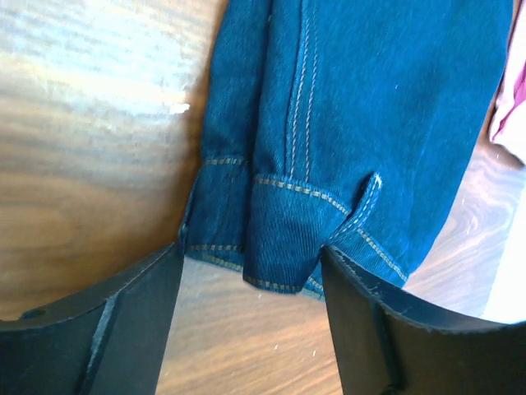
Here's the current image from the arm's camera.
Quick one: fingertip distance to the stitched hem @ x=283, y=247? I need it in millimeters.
24
